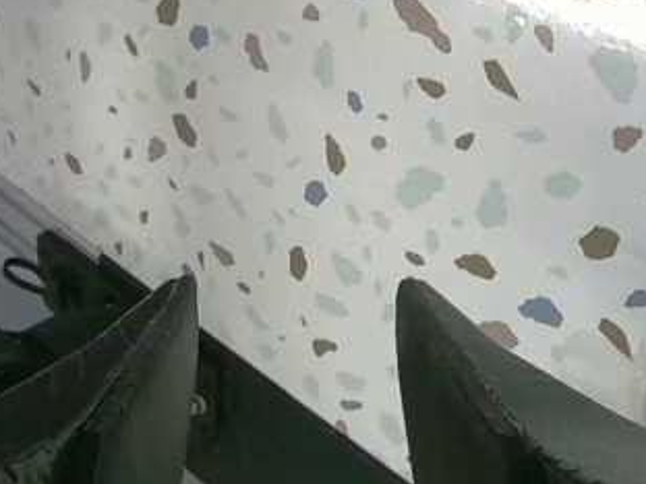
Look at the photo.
Question: closer one? the spot at (607, 451) / the spot at (13, 164)
Tell me briefly.
Answer: The nearer one is the spot at (607, 451).

Question: Is distance camera to the spot at (458, 139) smaller than 200 millimeters? (yes/no)
Answer: No.

Question: Would you say the spot at (232, 38) or the spot at (415, 121) is farther from the camera? Tell me briefly.
Answer: The spot at (232, 38) lies farther out.

